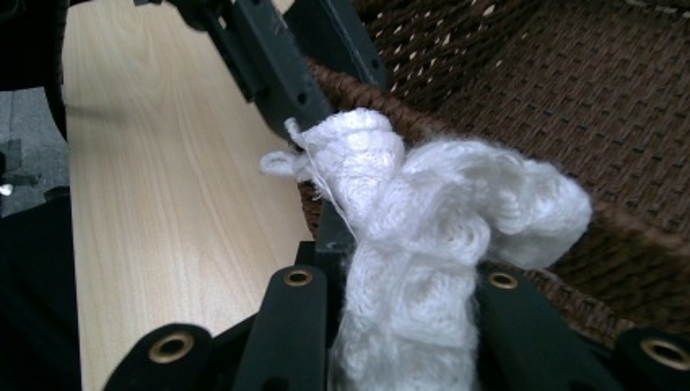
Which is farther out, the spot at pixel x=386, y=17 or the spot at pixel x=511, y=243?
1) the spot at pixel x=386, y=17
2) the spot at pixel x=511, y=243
1

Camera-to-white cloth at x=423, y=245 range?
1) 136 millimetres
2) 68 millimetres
2

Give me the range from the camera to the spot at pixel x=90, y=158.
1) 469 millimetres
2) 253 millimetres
2

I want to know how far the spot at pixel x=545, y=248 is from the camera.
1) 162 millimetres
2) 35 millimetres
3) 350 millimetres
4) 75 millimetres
4

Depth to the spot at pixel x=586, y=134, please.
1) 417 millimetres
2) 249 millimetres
2

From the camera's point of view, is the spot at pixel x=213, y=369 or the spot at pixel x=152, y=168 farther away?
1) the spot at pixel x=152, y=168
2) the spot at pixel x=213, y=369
1

